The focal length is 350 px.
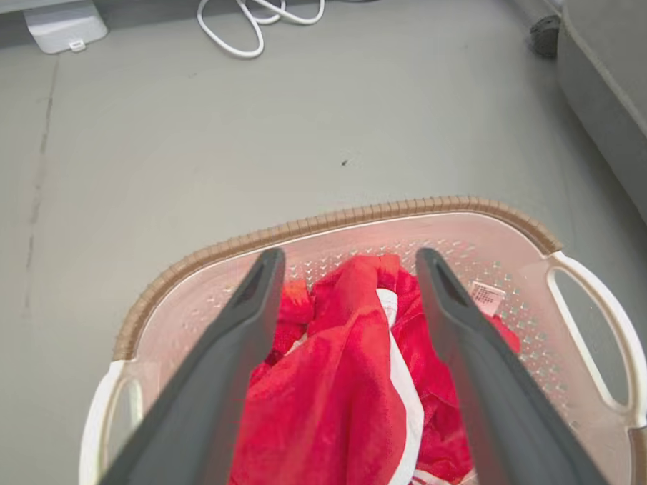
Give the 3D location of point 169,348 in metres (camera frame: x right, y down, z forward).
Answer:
(-0.099, 0.069, 0.238)

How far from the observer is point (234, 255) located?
23.0 centimetres

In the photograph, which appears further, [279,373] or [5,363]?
[5,363]

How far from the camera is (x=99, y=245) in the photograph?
1.294 ft

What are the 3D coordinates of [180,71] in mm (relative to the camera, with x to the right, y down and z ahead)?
(-195, -235, 491)

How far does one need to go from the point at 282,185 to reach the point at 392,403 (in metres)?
0.29

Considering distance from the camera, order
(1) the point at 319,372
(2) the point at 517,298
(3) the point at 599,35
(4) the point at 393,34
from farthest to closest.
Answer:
1. (4) the point at 393,34
2. (3) the point at 599,35
3. (2) the point at 517,298
4. (1) the point at 319,372

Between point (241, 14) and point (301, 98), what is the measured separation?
0.19 m

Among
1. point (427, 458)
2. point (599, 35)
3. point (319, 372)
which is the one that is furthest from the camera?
point (599, 35)

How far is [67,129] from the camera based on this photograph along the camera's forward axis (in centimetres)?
45.4

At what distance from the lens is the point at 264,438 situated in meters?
0.21

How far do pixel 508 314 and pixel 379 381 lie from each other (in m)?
0.14

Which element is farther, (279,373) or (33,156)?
(33,156)

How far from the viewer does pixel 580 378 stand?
21.5cm

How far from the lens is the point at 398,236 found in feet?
0.87

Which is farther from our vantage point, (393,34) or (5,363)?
(393,34)

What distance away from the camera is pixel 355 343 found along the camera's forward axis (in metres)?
0.20

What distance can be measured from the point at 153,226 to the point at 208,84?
214 millimetres

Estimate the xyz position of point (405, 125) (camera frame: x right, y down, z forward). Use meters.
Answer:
(0.111, -0.159, 0.458)

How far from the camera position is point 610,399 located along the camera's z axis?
0.19 m

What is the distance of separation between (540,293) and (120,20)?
2.164ft

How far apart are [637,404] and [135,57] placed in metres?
0.65

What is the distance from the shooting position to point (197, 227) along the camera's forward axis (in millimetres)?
401
